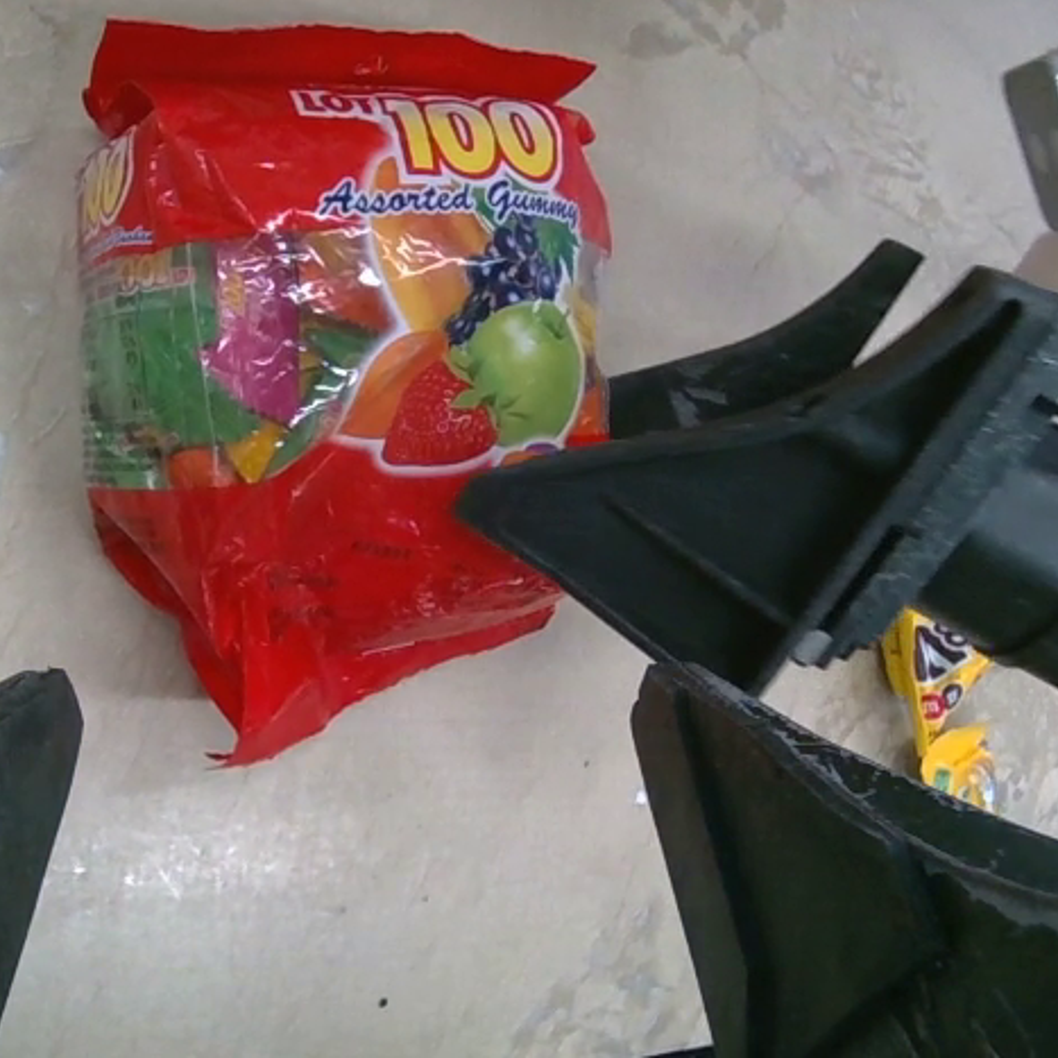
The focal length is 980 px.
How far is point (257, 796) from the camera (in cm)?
27.9
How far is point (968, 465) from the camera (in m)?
0.184
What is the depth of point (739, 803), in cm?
11.0
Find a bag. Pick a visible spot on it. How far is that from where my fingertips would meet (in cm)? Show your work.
Where the fingertips would meet: pixel (359, 688), depth ≈ 14.8 cm
Bag: pixel (345, 225), depth ≈ 20.1 cm
Forward = object depth - fingertip depth = 20.1 - 14.8 = 5.3 cm
Right of the fingertips ≈ -0.6 cm
Down from the fingertips ≈ -8.6 cm
Distance = sqrt(forward^2 + right^2 + down^2) = sqrt(5.3^2 + (-0.6)^2 + (-8.6)^2) = 10.1 cm
